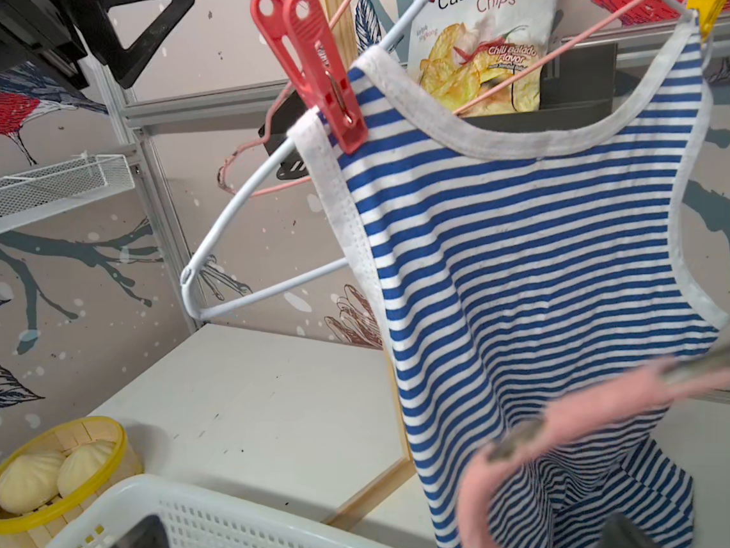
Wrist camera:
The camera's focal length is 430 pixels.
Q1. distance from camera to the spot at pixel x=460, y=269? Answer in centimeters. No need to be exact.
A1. About 23 cm.

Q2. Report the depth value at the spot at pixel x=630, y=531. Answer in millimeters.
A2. Maybe 84 mm.

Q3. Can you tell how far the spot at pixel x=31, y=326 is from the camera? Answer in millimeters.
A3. The camera is 726 mm from the spot at pixel x=31, y=326.

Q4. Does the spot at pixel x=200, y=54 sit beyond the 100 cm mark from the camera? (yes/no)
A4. no

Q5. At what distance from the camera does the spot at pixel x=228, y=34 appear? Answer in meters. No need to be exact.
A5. Around 0.70 m.

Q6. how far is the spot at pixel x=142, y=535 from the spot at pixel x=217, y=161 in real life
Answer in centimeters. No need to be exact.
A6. Straight line: 80 cm.

